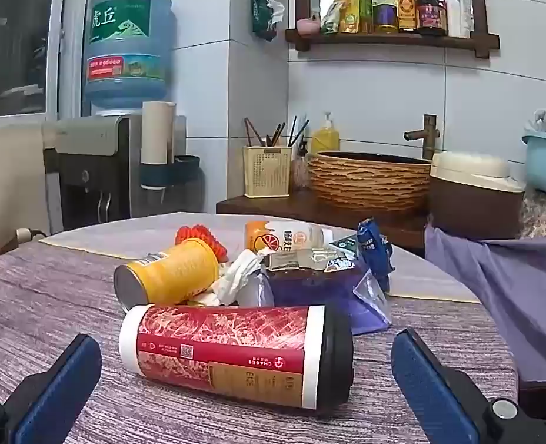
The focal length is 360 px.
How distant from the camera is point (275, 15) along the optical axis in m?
1.04

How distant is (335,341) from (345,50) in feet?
3.99

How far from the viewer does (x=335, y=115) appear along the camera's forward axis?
4.184 feet

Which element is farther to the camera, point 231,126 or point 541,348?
point 231,126

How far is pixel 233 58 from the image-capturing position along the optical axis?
3.254 ft

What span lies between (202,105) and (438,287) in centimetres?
84.8

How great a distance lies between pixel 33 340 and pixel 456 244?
791mm

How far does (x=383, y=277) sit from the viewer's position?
0.44m

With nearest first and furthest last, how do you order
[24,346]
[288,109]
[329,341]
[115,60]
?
[329,341]
[24,346]
[115,60]
[288,109]

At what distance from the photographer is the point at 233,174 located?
1.09 meters

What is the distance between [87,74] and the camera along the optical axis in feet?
2.98

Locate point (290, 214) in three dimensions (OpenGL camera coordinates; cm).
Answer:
(4.5, 1.9, -92.6)

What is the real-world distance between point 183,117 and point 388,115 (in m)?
0.70

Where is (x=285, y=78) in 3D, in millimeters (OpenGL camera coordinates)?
(51, 543, -1291)

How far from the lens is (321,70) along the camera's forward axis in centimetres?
125.7

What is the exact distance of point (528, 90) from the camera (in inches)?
36.82

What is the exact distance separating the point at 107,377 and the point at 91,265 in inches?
11.07

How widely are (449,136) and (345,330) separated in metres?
1.09

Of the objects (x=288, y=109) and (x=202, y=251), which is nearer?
(x=202, y=251)

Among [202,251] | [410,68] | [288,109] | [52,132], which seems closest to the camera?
[202,251]

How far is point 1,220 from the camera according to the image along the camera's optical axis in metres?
0.85

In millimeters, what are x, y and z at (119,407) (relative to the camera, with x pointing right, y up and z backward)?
(-122, -149, -243)

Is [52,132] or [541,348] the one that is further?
[52,132]
